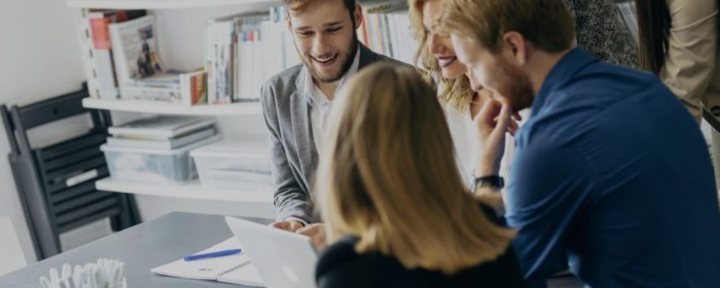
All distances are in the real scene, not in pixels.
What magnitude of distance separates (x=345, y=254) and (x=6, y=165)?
2.97m

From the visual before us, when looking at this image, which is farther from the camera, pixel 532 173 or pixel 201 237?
pixel 201 237

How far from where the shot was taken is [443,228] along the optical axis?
1314 mm

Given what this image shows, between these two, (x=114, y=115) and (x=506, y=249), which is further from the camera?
(x=114, y=115)

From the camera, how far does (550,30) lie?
5.36 feet

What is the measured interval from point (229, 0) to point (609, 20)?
1.37 m

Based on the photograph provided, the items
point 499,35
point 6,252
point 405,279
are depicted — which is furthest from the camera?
point 6,252

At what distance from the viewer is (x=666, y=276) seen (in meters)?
1.53

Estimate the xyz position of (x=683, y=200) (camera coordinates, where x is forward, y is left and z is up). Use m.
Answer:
(1.53, -0.49, -0.09)

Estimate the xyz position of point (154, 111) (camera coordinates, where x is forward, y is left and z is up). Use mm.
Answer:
(3777, 757, 120)

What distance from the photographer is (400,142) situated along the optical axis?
131 centimetres

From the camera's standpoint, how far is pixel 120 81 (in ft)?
12.9

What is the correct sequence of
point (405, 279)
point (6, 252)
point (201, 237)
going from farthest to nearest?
point (6, 252) > point (201, 237) > point (405, 279)

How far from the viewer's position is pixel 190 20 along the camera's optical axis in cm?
392

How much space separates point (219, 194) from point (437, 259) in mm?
2520

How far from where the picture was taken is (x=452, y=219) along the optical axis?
1325 millimetres

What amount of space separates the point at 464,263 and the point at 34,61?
3.05m

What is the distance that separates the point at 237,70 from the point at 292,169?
1036mm

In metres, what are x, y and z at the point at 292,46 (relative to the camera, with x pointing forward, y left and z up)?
(3.38, 0.22, 0.32)

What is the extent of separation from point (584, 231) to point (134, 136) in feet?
8.81

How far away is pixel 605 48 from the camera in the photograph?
2.49 meters

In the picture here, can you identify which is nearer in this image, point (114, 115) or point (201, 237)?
point (201, 237)

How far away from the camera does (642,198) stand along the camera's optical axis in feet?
4.97
